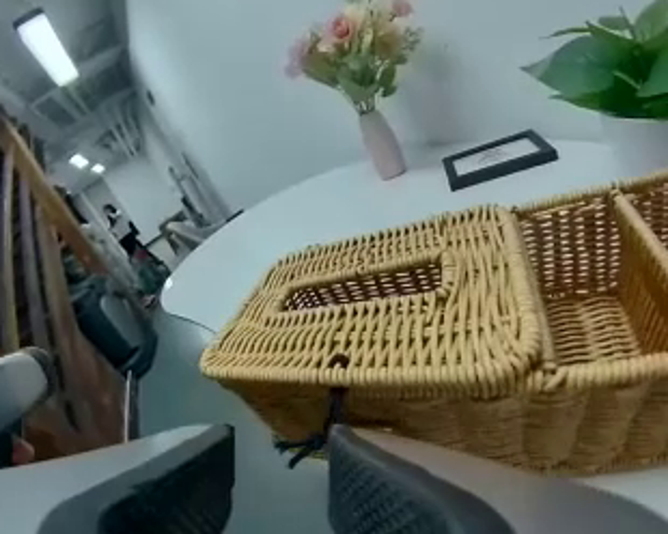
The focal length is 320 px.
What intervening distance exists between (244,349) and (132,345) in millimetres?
2357

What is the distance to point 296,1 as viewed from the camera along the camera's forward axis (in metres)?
0.666

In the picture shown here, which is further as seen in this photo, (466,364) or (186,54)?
(186,54)

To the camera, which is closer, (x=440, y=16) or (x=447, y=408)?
(x=447, y=408)

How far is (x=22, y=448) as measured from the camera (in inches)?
4.02

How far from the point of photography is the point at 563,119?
429 millimetres

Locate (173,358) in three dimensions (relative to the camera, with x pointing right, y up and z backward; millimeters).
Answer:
(-1105, -647, -2049)

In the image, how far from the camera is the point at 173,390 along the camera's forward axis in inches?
68.51

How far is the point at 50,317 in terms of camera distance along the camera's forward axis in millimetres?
1410

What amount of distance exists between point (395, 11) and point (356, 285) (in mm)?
489

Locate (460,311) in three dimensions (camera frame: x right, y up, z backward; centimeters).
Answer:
(5.7, -2.0, -14.5)

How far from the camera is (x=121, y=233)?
153.72 inches

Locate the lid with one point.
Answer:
[393, 298]

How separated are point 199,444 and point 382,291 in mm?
143

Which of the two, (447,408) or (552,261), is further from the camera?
(552,261)

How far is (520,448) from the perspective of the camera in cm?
13.2

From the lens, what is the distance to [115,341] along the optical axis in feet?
6.325

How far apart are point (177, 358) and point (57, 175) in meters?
3.667
